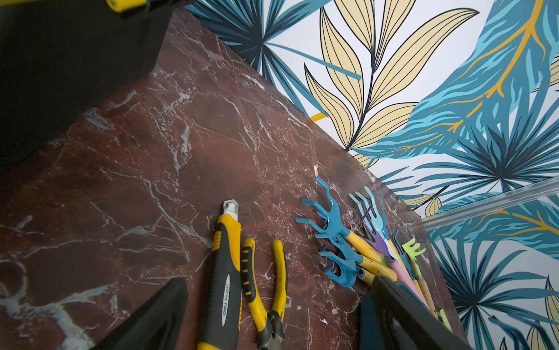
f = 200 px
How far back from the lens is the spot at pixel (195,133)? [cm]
26.0
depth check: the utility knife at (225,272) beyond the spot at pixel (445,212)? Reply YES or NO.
NO
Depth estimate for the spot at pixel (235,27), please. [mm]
382
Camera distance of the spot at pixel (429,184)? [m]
0.669
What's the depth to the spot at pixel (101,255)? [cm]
15.3
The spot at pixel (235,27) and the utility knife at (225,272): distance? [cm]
40.7
